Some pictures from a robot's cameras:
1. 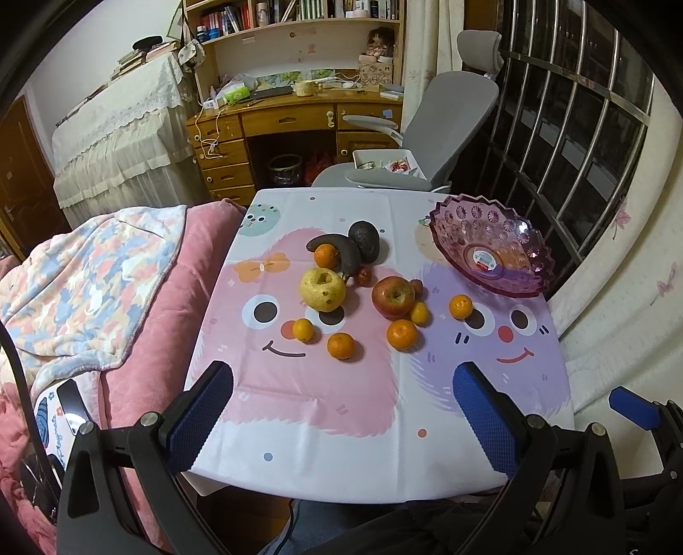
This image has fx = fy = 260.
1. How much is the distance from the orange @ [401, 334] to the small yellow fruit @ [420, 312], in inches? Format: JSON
{"result_in": 2.1}
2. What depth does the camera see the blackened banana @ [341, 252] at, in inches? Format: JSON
{"result_in": 17.8}
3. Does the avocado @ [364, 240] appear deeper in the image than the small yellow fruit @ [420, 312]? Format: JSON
{"result": true}
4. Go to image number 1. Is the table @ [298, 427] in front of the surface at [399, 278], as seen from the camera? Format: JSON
{"result": true}
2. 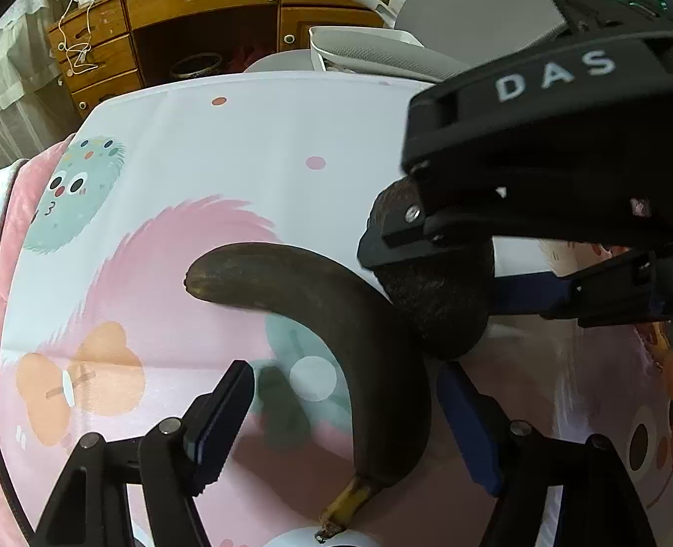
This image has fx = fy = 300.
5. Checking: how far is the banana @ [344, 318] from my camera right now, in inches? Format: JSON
{"result_in": 4.5}
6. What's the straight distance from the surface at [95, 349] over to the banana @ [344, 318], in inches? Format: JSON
{"result_in": 5.3}
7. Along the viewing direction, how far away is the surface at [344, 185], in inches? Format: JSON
{"result_in": 7.1}
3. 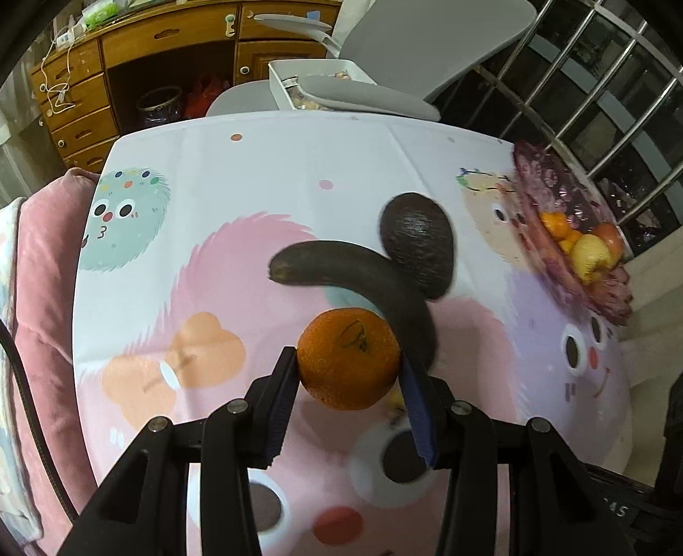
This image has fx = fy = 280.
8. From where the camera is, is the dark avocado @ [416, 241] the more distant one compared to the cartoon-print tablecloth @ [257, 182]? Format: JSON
{"result": false}
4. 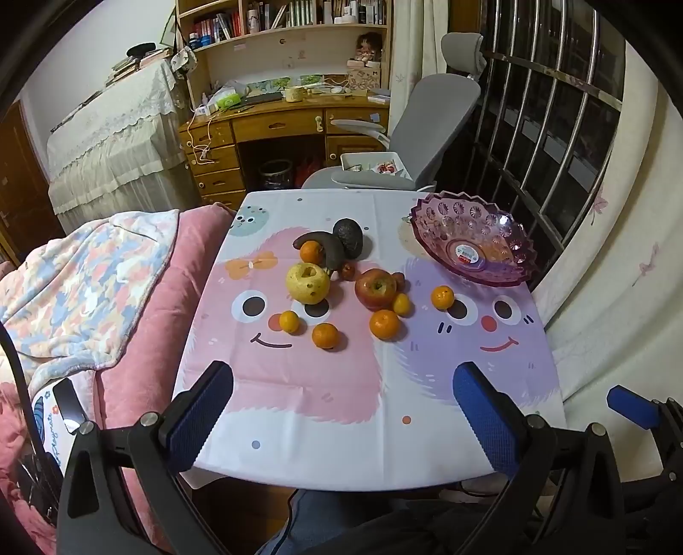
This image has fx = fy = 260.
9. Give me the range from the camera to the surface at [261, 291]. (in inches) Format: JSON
{"result_in": 18.4}
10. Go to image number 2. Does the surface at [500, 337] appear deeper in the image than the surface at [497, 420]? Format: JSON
{"result": true}
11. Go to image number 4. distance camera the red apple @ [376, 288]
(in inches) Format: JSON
{"result_in": 16.2}
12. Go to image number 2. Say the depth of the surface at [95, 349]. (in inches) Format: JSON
{"result_in": 4.8}
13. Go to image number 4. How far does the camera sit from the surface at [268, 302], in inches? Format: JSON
{"result_in": 17.8}
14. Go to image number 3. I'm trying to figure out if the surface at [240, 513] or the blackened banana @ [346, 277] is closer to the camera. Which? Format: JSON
{"result": "surface at [240, 513]"}
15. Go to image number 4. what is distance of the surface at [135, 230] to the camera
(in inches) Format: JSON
{"result_in": 30.8}
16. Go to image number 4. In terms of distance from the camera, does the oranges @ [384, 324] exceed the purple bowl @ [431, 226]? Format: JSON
{"result": false}
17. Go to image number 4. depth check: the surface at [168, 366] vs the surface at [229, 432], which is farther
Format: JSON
{"result": "surface at [168, 366]"}
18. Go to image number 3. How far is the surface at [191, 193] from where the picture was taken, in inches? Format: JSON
{"result_in": 8.2}
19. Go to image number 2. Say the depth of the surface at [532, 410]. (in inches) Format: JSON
{"result_in": 5.2}
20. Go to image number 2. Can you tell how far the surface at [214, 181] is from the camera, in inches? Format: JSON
{"result_in": 6.8}
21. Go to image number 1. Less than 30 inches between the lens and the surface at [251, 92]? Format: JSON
{"result": false}
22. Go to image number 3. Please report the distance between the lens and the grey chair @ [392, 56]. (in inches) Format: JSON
{"result_in": 19.2}
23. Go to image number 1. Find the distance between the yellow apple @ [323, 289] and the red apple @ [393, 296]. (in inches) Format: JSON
{"result_in": 4.1}
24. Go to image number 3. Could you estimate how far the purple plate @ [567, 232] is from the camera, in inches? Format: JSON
{"result_in": 11.2}
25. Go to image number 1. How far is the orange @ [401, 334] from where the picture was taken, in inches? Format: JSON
{"result_in": 14.4}
